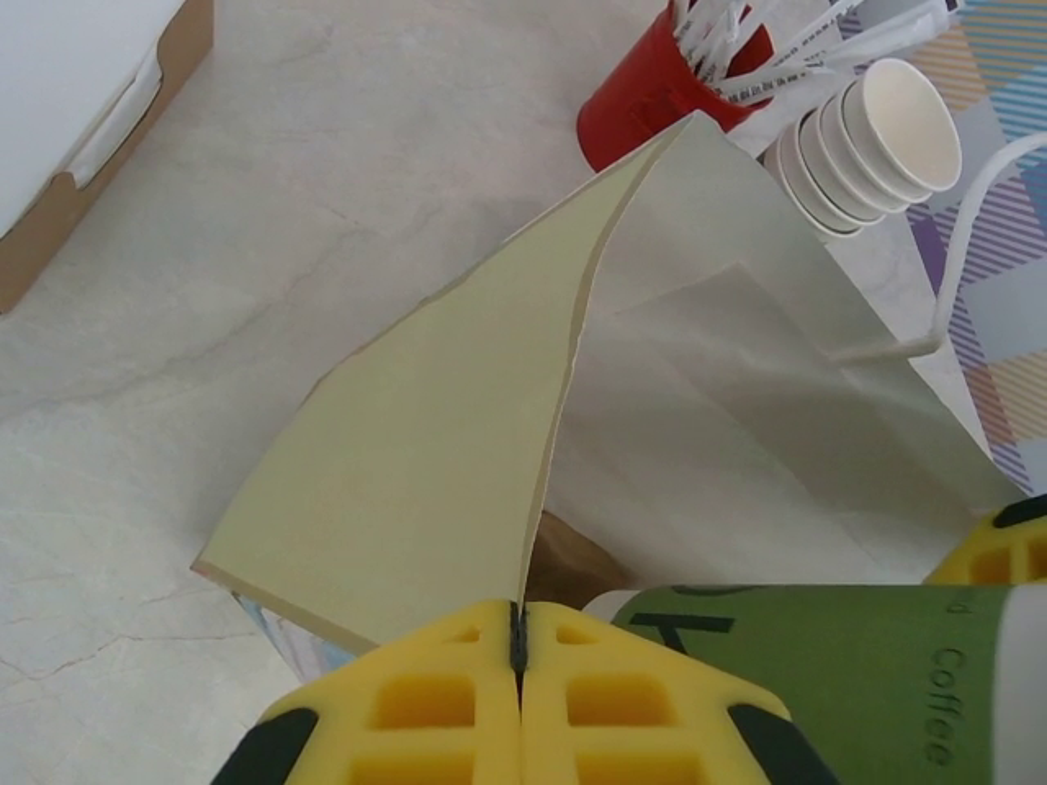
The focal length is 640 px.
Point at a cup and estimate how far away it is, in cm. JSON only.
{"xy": [900, 126], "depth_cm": 37.7}
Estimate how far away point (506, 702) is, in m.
0.063
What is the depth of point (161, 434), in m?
0.328
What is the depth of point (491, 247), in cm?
43.9
